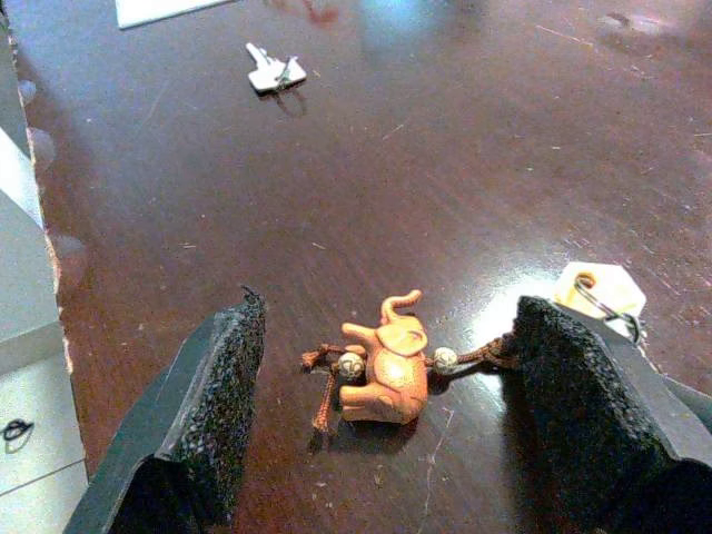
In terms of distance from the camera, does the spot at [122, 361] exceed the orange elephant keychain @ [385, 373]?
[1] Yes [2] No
[1] Yes
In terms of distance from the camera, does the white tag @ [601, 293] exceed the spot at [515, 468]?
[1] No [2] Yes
[2] Yes
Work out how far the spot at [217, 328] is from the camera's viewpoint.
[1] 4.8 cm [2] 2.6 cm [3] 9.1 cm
[3] 9.1 cm
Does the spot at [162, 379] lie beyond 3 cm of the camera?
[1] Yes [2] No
[1] Yes
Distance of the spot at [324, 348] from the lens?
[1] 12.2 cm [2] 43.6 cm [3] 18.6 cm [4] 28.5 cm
[1] 12.2 cm
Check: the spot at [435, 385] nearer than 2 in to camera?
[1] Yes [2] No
[2] No
